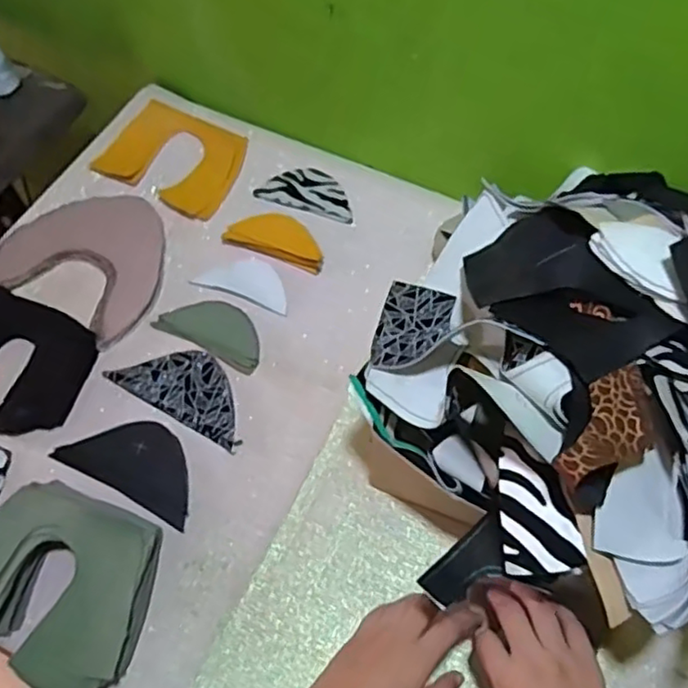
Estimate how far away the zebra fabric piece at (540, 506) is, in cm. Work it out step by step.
Opposite edges: (519, 447), (539, 585)
True size ≈ 9.2 cm
Size in the image = √((539 - 519)² + (585 - 447)²) = 139 px
Focal length ≈ 660 px
Depth = focal length × true size / size in the image = 660 × 9.2 / 139 = 43.7 cm
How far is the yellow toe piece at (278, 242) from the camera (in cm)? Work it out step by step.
Opposite edges: (227, 227), (323, 261)
True size ≈ 11.0 cm
Size in the image = √((323 - 227)² + (261 - 227)²) = 102 px
Depth = focal length × true size / size in the image = 660 × 11.0 / 102 = 71.2 cm
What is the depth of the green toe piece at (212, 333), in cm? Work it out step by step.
Opposite edges: (159, 315), (257, 367)
True size ≈ 11.3 cm
Size in the image = √((257 - 159)² + (367 - 315)²) = 111 px
Depth = focal length × true size / size in the image = 660 × 11.3 / 111 = 67.2 cm
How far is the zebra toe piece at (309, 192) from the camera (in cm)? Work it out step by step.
Opposite edges: (253, 191), (353, 217)
True size ≈ 11.8 cm
Size in the image = √((353 - 253)² + (217 - 191)²) = 103 px
Depth = focal length × true size / size in the image = 660 × 11.8 / 103 = 75.6 cm
